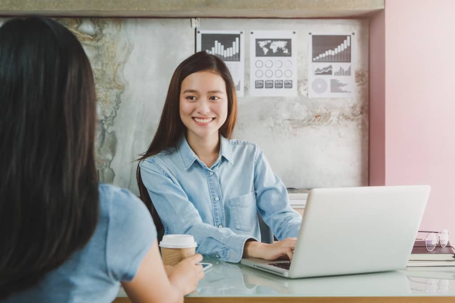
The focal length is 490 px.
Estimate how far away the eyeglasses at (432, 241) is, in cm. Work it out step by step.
Opposite edges: (416, 240), (449, 238)
Physical size ≈ 9.3 cm
Apparent size = √((449 - 416)² + (240 - 238)²) = 33 px
Distance from the camera = focal length × physical size / apparent size = 490 × 9.3 / 33 = 138.1 cm
